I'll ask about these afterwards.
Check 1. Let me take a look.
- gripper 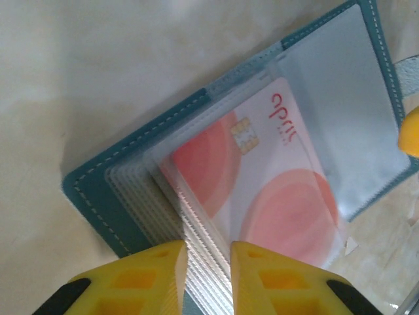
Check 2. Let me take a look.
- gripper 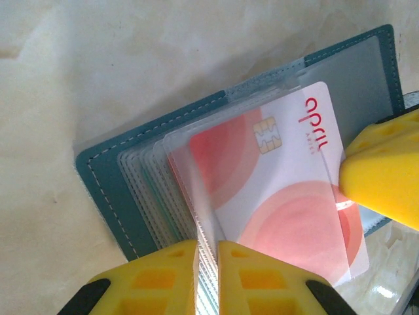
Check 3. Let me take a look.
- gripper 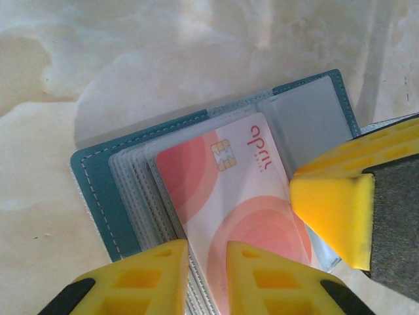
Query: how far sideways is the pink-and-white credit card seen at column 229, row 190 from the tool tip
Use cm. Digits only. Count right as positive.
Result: 0.9
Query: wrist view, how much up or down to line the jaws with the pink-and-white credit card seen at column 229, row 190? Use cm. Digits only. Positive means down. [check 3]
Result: -1.5
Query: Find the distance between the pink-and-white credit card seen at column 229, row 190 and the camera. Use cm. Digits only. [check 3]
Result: 10.4
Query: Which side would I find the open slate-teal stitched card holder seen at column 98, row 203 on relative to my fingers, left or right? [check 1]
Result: left
